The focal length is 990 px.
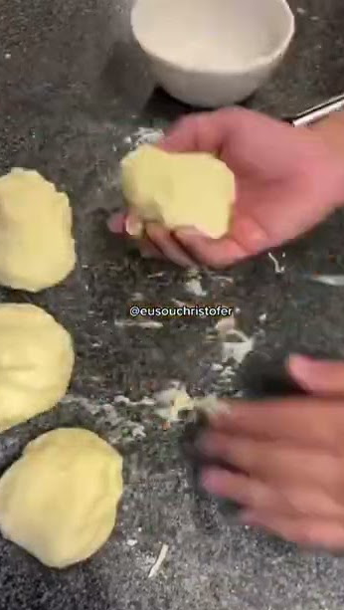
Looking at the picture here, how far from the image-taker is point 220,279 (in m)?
0.99

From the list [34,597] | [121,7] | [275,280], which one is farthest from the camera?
[121,7]

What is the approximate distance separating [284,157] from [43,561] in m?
0.43

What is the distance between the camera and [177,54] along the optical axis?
3.62 feet

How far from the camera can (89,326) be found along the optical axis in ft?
3.12

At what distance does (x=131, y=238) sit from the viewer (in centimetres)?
99

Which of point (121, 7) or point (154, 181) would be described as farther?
point (121, 7)

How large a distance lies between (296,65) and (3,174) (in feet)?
1.21

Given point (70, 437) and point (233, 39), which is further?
point (233, 39)

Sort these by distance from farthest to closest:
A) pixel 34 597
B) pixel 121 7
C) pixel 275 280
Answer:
pixel 121 7
pixel 275 280
pixel 34 597

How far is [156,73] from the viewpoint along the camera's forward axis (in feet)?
3.48

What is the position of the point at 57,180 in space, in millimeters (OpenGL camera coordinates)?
(-119, 129, -1027)

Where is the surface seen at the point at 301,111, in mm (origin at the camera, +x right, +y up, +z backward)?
(143, 213, -1092)

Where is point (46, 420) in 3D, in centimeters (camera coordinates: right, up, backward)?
(-11, -11, -90)

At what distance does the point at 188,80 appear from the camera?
1.03 meters

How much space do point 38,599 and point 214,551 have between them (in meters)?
0.15

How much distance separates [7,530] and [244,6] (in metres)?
0.63

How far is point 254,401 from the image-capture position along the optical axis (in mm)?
914

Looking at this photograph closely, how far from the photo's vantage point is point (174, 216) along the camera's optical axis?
3.02ft

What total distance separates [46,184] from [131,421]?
25 centimetres

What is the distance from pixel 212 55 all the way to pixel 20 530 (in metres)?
0.58

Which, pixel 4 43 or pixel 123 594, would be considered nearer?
pixel 123 594

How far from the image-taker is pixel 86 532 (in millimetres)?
831
